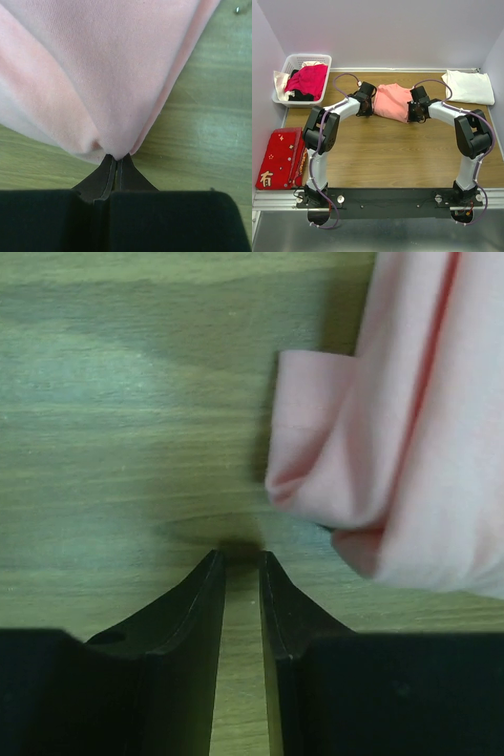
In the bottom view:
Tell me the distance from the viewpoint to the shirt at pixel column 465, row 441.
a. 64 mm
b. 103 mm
b
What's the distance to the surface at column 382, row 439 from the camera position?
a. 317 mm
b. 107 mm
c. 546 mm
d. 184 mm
b
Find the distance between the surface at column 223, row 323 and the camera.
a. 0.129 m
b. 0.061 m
a
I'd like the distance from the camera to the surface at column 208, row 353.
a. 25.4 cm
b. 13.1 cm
b
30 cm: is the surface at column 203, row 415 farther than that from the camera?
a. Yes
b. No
b
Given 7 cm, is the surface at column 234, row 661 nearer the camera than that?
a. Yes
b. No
b
